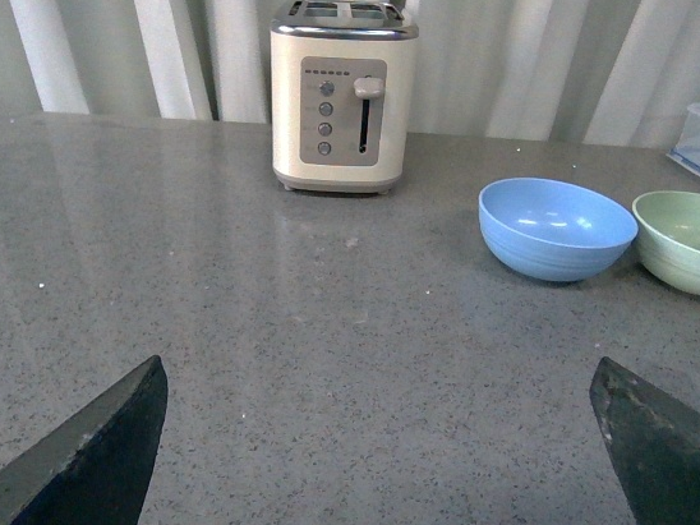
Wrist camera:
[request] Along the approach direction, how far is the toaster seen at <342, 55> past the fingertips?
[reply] about 17.5 in
